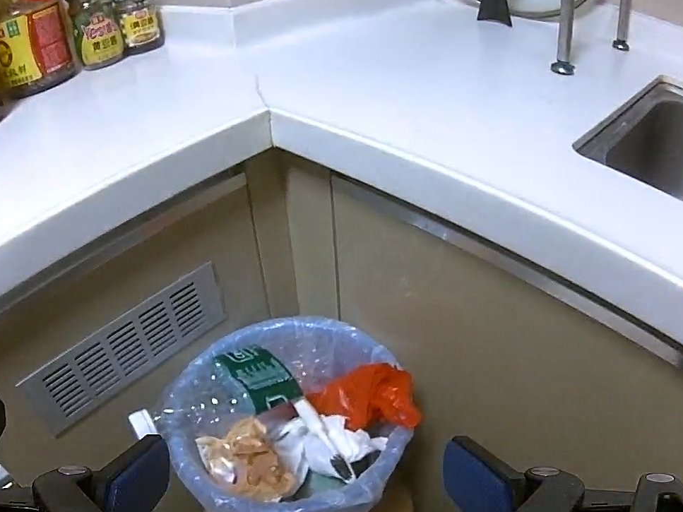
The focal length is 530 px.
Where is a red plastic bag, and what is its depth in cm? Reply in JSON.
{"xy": [372, 394], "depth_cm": 47.4}
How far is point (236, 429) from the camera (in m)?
0.48
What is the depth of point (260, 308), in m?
0.59
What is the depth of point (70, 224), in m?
0.37
